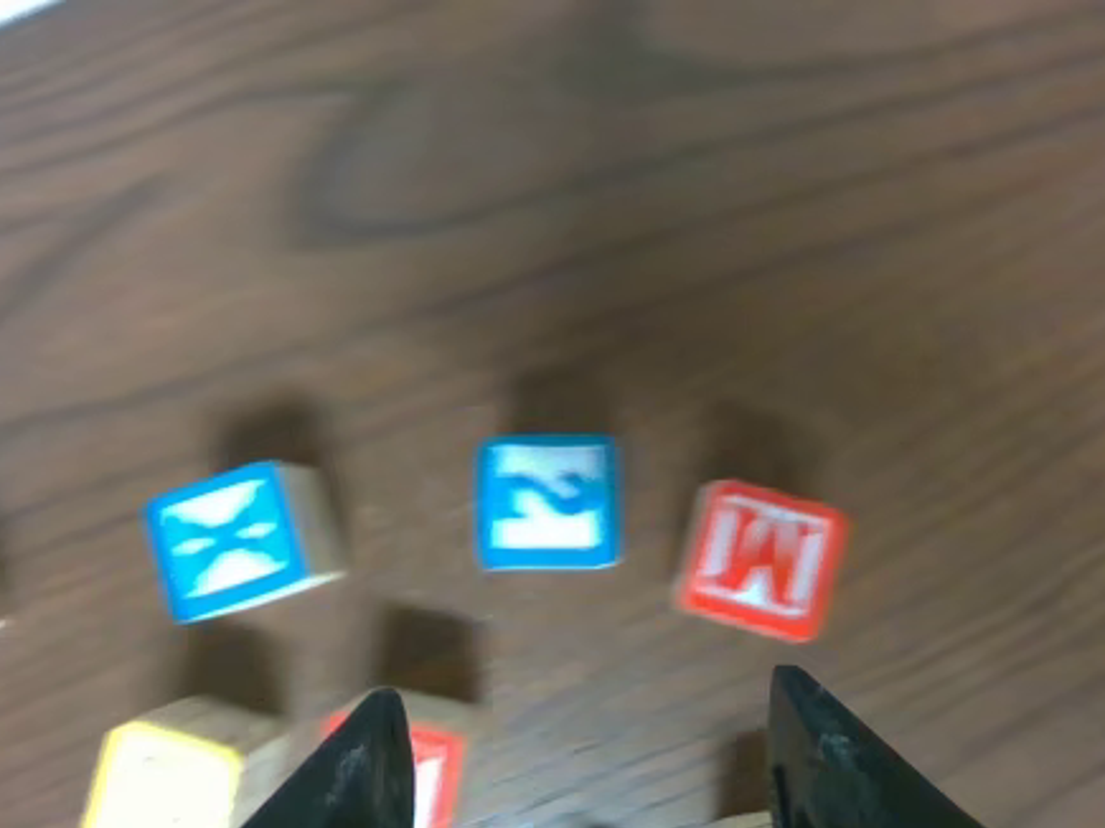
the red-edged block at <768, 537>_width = 3.2 cm
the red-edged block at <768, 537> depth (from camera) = 18.4 cm
